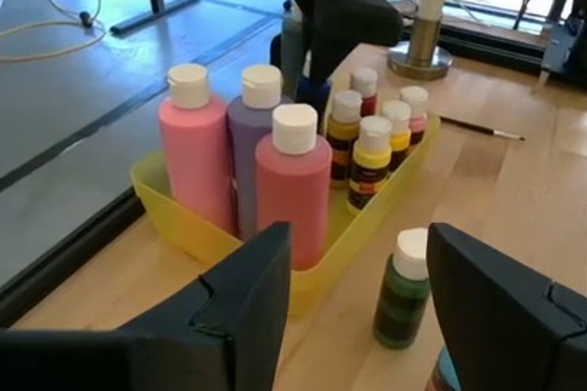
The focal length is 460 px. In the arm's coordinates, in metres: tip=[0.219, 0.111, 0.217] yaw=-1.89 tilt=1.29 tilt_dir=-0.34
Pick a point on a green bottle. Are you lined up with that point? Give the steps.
Green bottle: pixel (404, 290)
Spot straight below the gripper: below the image
Gap right in the image: about 0.058 m
Gap up in the image: about 0.116 m
Image right, in the arm's axes = (cos(yaw), sin(yaw)) = (cos(-1.89), sin(-1.89)) = (-0.314, -0.949)
Image up, in the arm's axes = (-sin(yaw), cos(yaw)) = (0.949, -0.314)
Move = gap right * image right + gap up * image up = 0.058 * (-0.314, -0.949) + 0.116 * (0.949, -0.314) = (0.092, -0.091) m
Goal = tip + move = (0.219, 0.111) + (0.092, -0.091) = (0.311, 0.020) m
Length of the move = sqrt(0.092^2 + (-0.091)^2) = 0.129 m
Lined up (within 0.02 m)? 0.129 >= 0.02, so no
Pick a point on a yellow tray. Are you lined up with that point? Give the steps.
Yellow tray: pixel (183, 229)
Spot straight below the gripper: below the image
Gap right in the image: about -0.105 m
Gap up in the image: about 0.191 m
Image right, in the arm's axes = (cos(yaw), sin(yaw)) = (cos(-1.89), sin(-1.89)) = (-0.314, -0.949)
Image up, in the arm's axes = (-sin(yaw), cos(yaw)) = (0.949, -0.314)
Move = gap right * image right + gap up * image up = -0.105 * (-0.314, -0.949) + 0.191 * (0.949, -0.314) = (0.214, 0.040) m
Goal = tip + move = (0.219, 0.111) + (0.214, 0.040) = (0.433, 0.151) m
Length of the move = sqrt(0.214^2 + 0.040^2) = 0.218 m
Lined up (within 0.02 m)? 0.218 >= 0.02, so no
